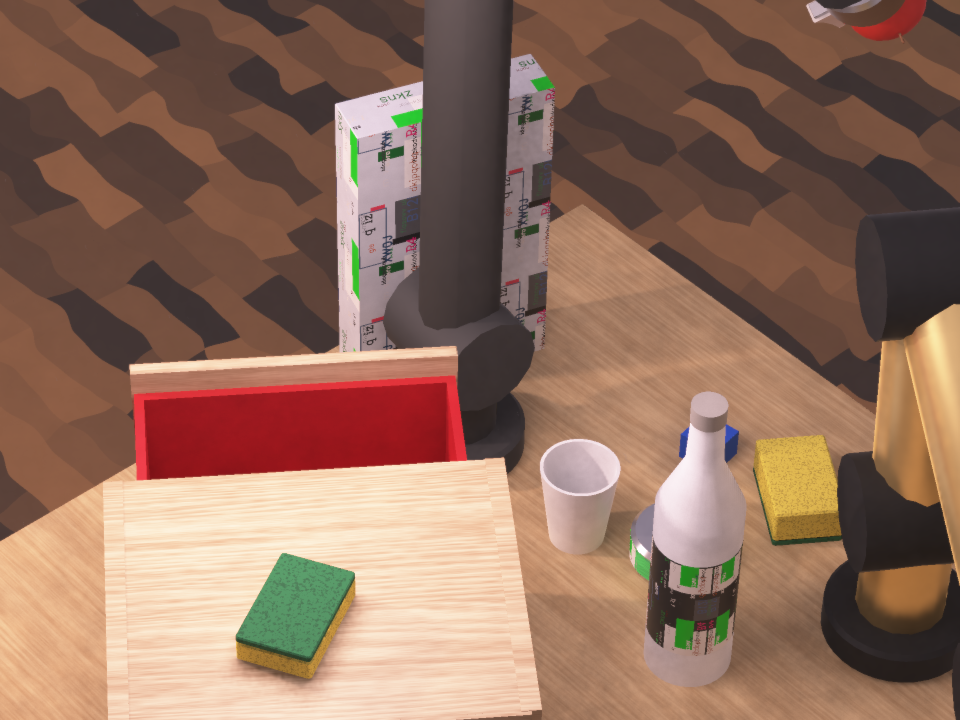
Input: Camera-to-spot at (268,406) range? Tell me briefly.
Output: It's about 8.7 ft away.
Input: the depth at the cup at pixel (578,493)? Tell me briefly.
Output: That's 9.5 ft.
Input: How far from the sponge at pixel (295,615) is the spot at (379,344)? Tell me briefly.
Output: My estimate is 2.1 ft.
